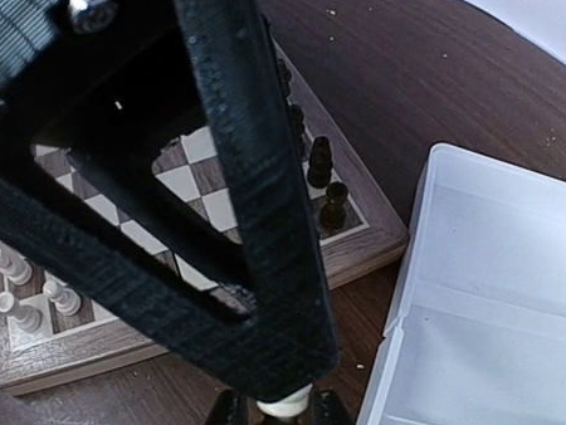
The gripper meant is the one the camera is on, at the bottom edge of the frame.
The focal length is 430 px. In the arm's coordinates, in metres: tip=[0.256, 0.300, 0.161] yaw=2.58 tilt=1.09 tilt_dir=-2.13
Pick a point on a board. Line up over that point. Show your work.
Board: pixel (79, 346)
Spot straight below the gripper: (278, 410)
Offset right in the image ≈ -0.119 m
Offset up in the image ≈ 0.049 m
Image right, in the arm's axes = (cos(yaw), sin(yaw)) = (cos(2.58), sin(2.58)) = (-0.846, 0.533)
Image up, in the arm's axes = (-sin(yaw), cos(yaw)) = (-0.533, -0.846)
Move = offset right * image right + offset up * image up = -0.119 * (-0.846, 0.533) + 0.049 * (-0.533, -0.846) = (0.075, -0.105) m
Target = tip + move = (0.256, 0.300) + (0.075, -0.105) = (0.331, 0.195) m
Distance to move = sqrt(0.075^2 + (-0.105)^2) = 0.129 m
Lined up before moving (within 0.02 m)? 0.129 >= 0.02, so no
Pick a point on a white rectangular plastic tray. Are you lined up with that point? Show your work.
White rectangular plastic tray: pixel (521, 371)
Spot straight below the gripper: (278, 410)
Offset right in the image ≈ 0.153 m
Offset up in the image ≈ 0.028 m
Image right, in the arm's axes = (cos(yaw), sin(yaw)) = (cos(2.58), sin(2.58)) = (-0.846, 0.533)
Image up, in the arm's axes = (-sin(yaw), cos(yaw)) = (-0.533, -0.846)
Move = offset right * image right + offset up * image up = 0.153 * (-0.846, 0.533) + 0.028 * (-0.533, -0.846) = (-0.144, 0.058) m
Target = tip + move = (0.256, 0.300) + (-0.144, 0.058) = (0.112, 0.358) m
Distance to move = sqrt((-0.144)^2 + 0.058^2) = 0.155 m
Lined up (within 0.02 m)? 0.155 >= 0.02, so no
